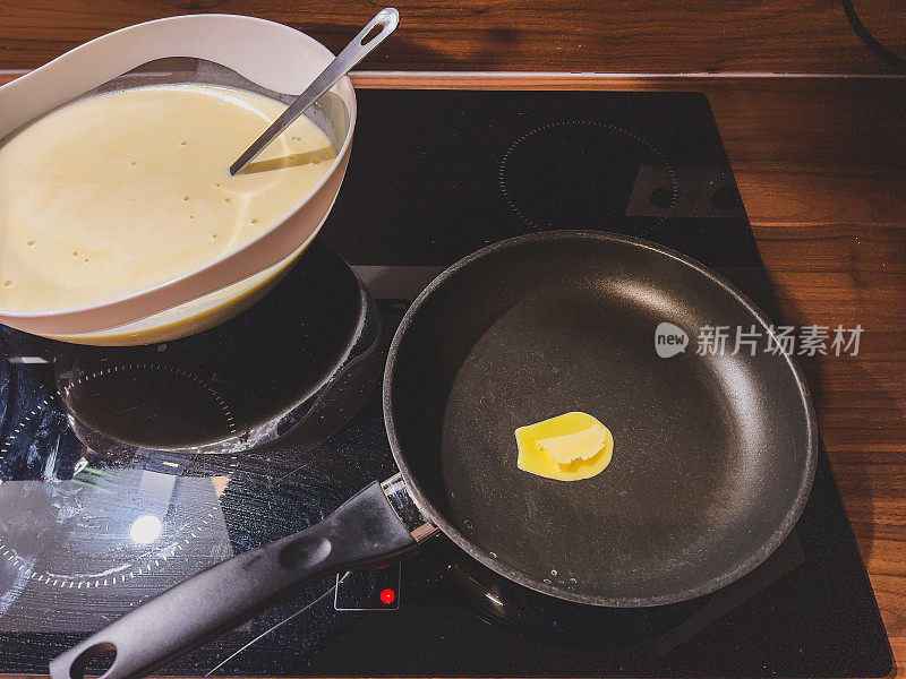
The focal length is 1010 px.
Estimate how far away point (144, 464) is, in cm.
68.6
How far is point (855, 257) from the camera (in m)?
0.834
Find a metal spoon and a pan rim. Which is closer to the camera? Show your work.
Metal spoon: at (323, 82), depth: about 72.0 cm
Pan rim: at (558, 590), depth: about 59.7 cm
Depths: 59.7 < 72.0
Closer: pan rim
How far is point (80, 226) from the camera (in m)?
0.728
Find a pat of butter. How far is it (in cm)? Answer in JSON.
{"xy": [565, 447], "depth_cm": 69.4}
